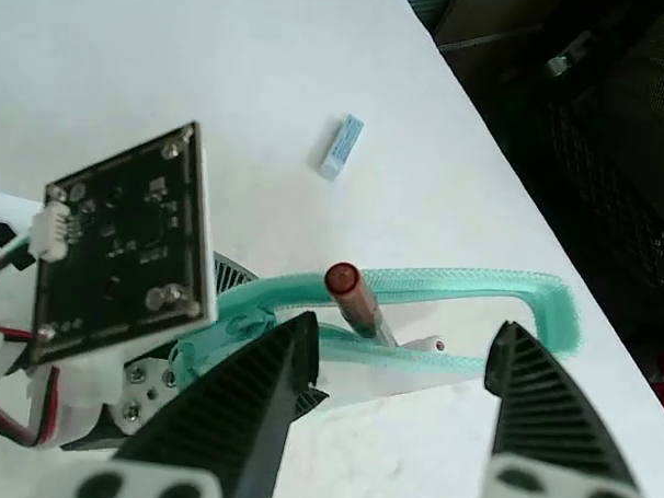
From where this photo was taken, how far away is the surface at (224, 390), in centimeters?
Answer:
10.5cm
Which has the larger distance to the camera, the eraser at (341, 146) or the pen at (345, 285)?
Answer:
The eraser
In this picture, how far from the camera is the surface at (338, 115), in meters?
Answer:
0.433m
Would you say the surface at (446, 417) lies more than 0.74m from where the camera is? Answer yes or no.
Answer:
No
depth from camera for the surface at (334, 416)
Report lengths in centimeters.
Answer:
34.2cm
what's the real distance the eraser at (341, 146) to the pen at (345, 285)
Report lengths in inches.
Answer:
11.3in
